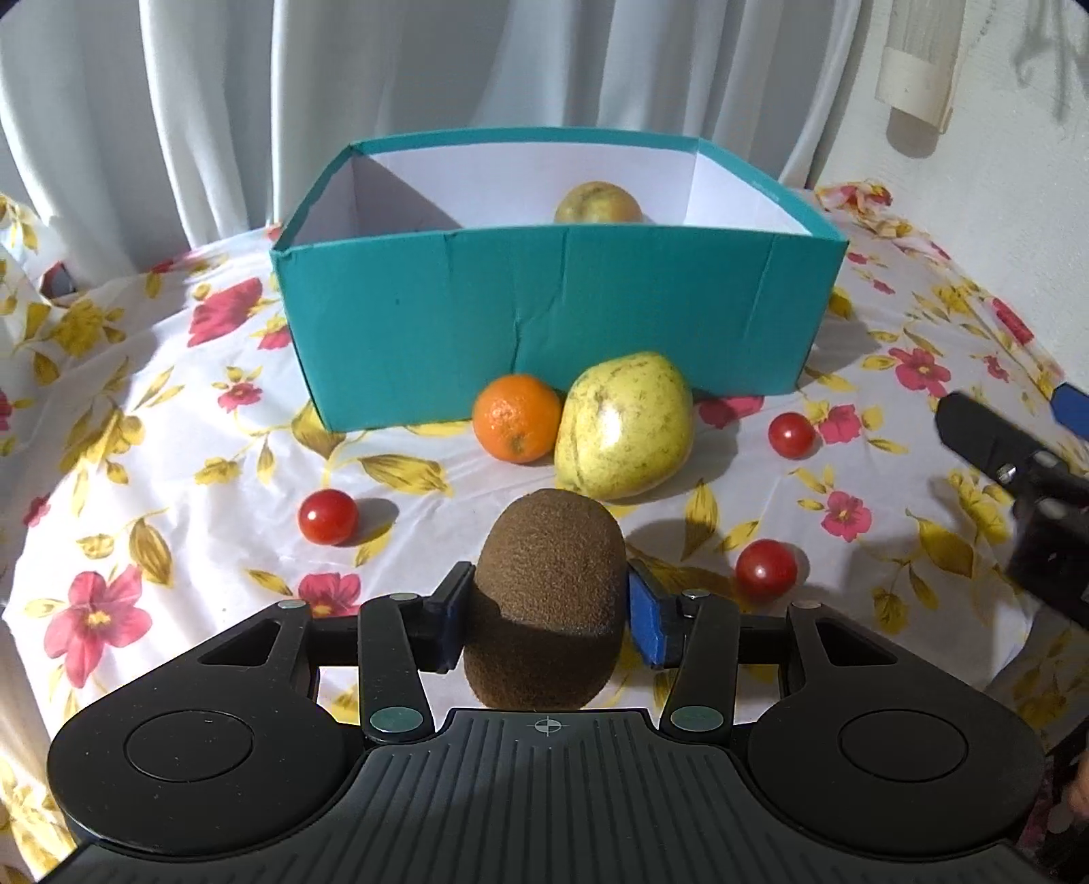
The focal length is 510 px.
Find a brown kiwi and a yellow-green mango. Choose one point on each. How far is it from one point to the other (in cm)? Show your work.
Brown kiwi: at (548, 584), depth ≈ 11.9 cm
Yellow-green mango: at (623, 422), depth ≈ 20.5 cm
Offset in the image plane ≈ 5.3 cm
Depth offset = 20.5 - 11.9 = 8.6 cm
Straight-line distance = √(offset in the image plane² + depth offset²) = √(5.3² + 8.6²) = 10.1 cm
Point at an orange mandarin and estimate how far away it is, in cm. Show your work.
Location: (516, 417)
Edge pixels: (505, 462), (525, 375)
Apparent span = √((525 - 505)² + (462 - 375)²) = 89 px
Physical span ≈ 4.1 cm
Depth = focal length × physical span / apparent span = 510 × 4.1 / 89 = 23.5 cm
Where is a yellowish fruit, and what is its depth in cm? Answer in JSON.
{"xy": [597, 203], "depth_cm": 34.3}
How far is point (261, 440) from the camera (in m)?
0.251
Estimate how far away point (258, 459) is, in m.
0.244
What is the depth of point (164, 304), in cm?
36.0
